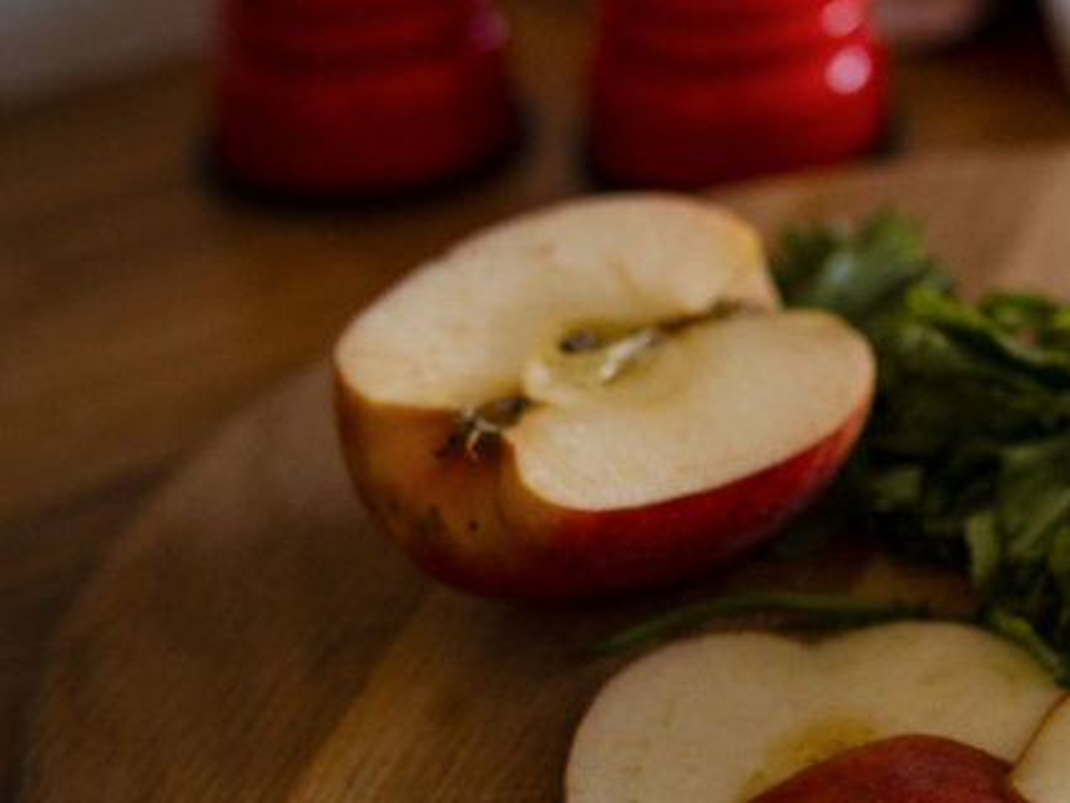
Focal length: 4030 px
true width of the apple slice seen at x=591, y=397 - 8.1 cm
